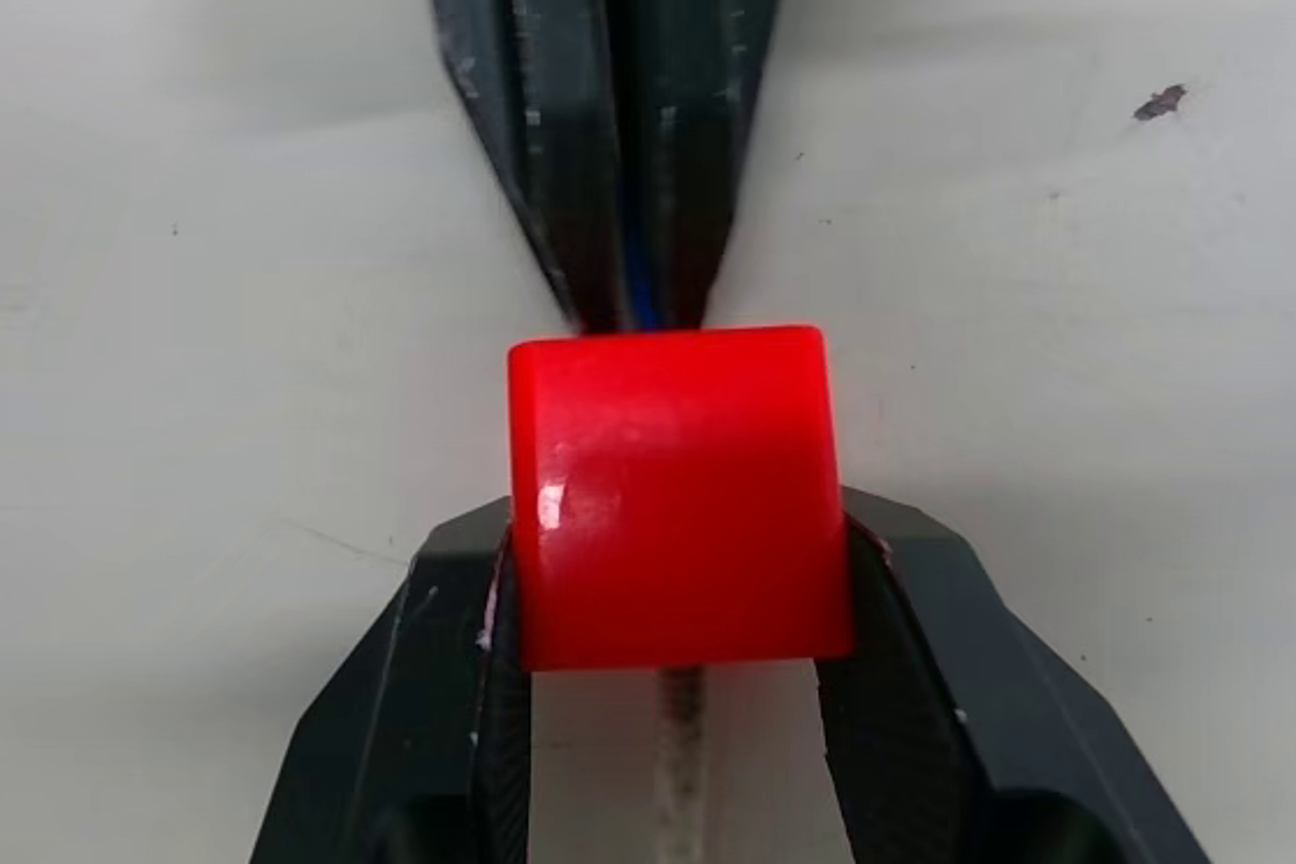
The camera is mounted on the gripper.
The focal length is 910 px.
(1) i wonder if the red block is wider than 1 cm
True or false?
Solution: True
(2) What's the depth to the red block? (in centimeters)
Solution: Roughly 8.0 cm from the viewpoint.
